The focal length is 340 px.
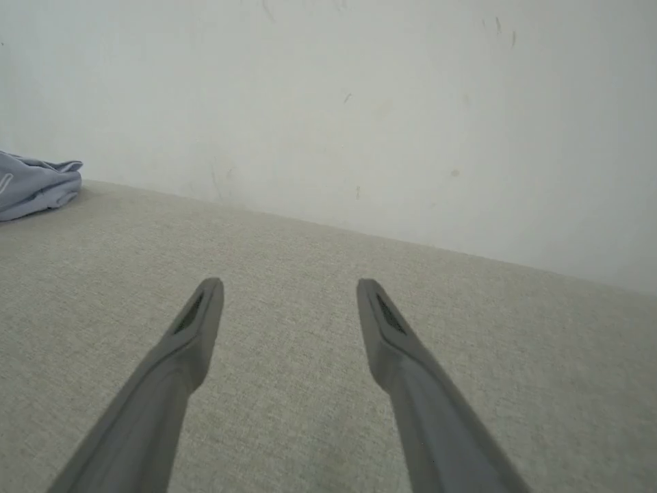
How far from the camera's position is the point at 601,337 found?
9.25 inches

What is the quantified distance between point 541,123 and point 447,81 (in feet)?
0.374

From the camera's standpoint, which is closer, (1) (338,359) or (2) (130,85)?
(1) (338,359)

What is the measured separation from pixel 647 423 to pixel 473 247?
1.063 ft

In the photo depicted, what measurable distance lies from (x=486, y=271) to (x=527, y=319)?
0.066 meters

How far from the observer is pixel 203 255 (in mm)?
278

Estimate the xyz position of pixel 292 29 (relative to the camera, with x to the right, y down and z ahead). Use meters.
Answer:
(-0.047, -0.282, 0.430)

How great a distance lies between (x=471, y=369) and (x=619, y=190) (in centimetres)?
34.4

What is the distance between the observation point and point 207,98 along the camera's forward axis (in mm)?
519

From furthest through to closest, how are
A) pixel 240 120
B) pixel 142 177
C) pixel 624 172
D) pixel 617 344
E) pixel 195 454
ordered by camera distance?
pixel 142 177 > pixel 240 120 > pixel 624 172 > pixel 617 344 > pixel 195 454

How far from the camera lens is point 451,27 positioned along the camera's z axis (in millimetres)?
378

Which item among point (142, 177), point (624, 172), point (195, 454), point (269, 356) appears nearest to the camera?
point (195, 454)

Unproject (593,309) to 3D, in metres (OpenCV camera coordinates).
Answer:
(0.195, 0.047, 0.265)

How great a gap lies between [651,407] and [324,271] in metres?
0.205

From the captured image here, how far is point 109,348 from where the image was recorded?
17.9cm

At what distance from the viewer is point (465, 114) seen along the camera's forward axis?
1.361ft

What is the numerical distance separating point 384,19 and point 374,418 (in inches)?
16.47

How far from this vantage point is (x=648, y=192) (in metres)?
0.390

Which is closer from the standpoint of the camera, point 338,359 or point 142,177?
point 338,359

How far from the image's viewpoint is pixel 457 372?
0.192 m

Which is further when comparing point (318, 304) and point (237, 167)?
point (237, 167)

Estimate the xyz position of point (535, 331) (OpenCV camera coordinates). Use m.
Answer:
(0.135, 0.056, 0.233)

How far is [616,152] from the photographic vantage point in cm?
38.3
